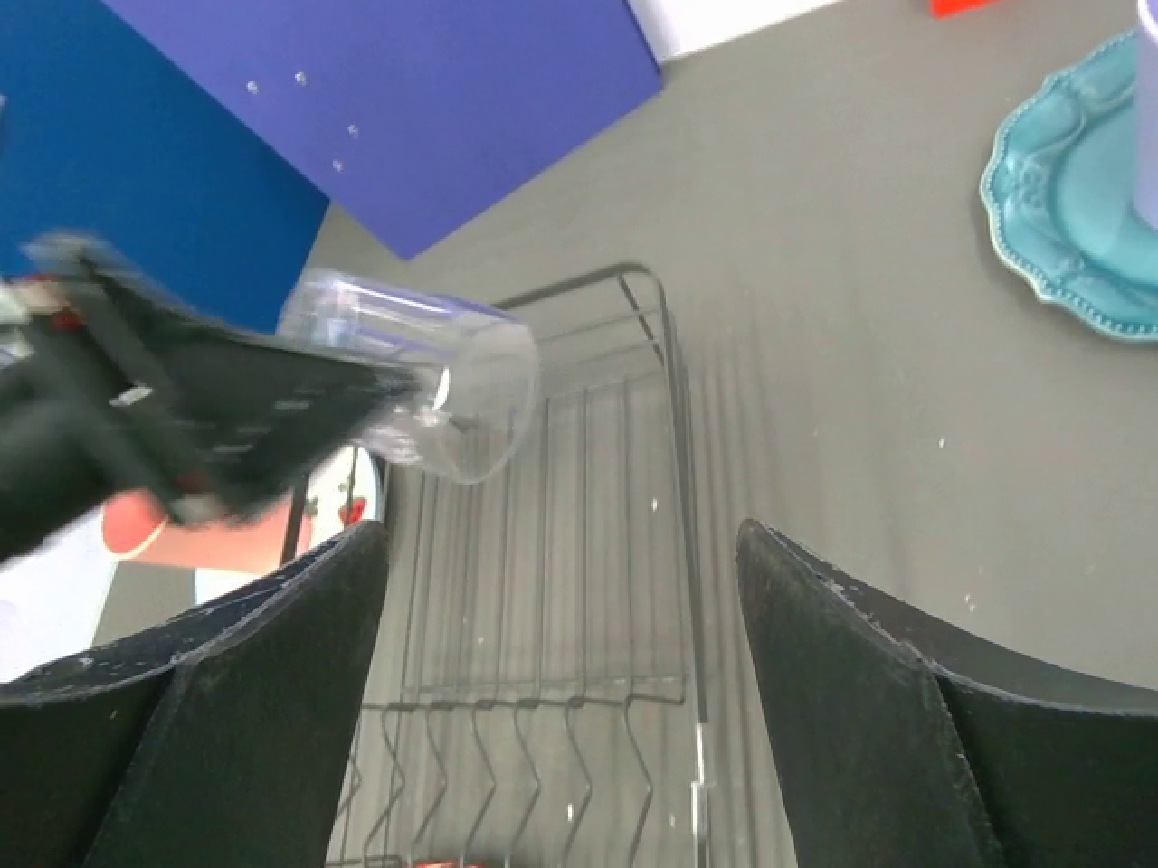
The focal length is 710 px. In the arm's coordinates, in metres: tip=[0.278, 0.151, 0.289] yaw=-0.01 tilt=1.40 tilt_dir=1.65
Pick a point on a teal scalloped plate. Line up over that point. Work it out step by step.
Teal scalloped plate: at (1068, 230)
Spot straight below the gripper: (824, 707)
Offset right in the image: about 0.174 m
Offset up in the image: about 0.232 m
Image right, in the arm's axes = (cos(yaw), sin(yaw)) = (cos(-0.01), sin(-0.01)) = (1.000, -0.010)
Image up, in the arm's axes = (-sin(yaw), cos(yaw)) = (0.010, 1.000)
Move = offset right * image right + offset up * image up = 0.174 * (1.000, -0.010) + 0.232 * (0.010, 1.000) = (0.176, 0.230) m
New position = tip + move = (0.278, 0.151) + (0.176, 0.230) = (0.454, 0.381) m
Length of the move = sqrt(0.176^2 + 0.230^2) = 0.290 m
Lined up to begin with (within 0.02 m)? 0.290 >= 0.02, so no
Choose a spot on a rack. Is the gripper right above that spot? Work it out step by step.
Rack: at (532, 733)
Spot straight below the gripper: (824, 707)
Offset right in the image: about -0.175 m
Offset up in the image: about -0.002 m
Image right, in the arm's axes = (cos(yaw), sin(yaw)) = (cos(-0.01), sin(-0.01)) = (1.000, -0.010)
Image up, in the arm's axes = (-sin(yaw), cos(yaw)) = (0.010, 1.000)
Move = offset right * image right + offset up * image up = -0.175 * (1.000, -0.010) + (-0.002) * (0.010, 1.000) = (-0.175, 0.000) m
New position = tip + move = (0.278, 0.151) + (-0.175, 0.000) = (0.103, 0.151) m
Length of the move = sqrt((-0.175)^2 + 0.000^2) = 0.175 m
Lined up (within 0.02 m)? 0.175 >= 0.02, so no
